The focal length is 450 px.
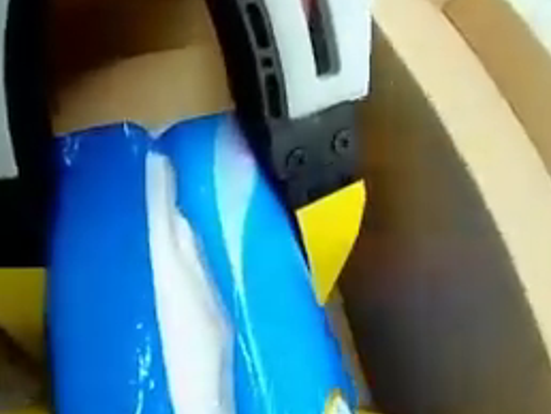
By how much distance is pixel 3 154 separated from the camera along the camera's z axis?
0.080 meters

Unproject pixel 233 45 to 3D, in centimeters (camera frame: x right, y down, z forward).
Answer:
(-0.8, -3.5, 9.3)

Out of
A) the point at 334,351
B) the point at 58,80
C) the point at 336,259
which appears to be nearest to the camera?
the point at 334,351

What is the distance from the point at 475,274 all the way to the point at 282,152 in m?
0.060

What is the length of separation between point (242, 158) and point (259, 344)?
0.044 m

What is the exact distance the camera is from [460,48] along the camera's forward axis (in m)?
0.219

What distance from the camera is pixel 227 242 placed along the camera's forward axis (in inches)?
3.75

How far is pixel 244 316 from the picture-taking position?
0.087 meters

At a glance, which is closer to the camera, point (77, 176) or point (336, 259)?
point (77, 176)

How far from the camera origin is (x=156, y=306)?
83 millimetres

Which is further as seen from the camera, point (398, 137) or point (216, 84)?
point (216, 84)

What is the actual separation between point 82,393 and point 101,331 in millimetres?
13

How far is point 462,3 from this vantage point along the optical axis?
0.236m

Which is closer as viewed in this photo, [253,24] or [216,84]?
[253,24]

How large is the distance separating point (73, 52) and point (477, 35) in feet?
0.735

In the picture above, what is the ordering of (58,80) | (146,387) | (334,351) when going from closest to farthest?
(146,387) → (334,351) → (58,80)

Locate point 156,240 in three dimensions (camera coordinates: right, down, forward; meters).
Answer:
(-0.024, 0.007, 0.091)

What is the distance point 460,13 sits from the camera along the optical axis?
242mm

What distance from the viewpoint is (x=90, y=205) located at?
9.4cm

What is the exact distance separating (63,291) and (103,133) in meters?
0.042

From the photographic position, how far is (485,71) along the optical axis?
0.228m

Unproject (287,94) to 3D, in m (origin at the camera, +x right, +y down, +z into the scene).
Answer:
(0.003, -0.024, 0.096)

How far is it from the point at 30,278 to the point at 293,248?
62 millimetres
